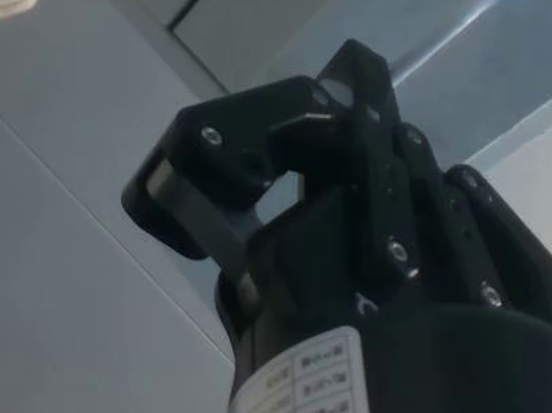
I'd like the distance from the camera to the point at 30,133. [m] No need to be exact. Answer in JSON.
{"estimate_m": 1.4}

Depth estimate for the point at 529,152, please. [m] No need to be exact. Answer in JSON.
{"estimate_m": 1.3}

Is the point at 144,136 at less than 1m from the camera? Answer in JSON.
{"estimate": false}

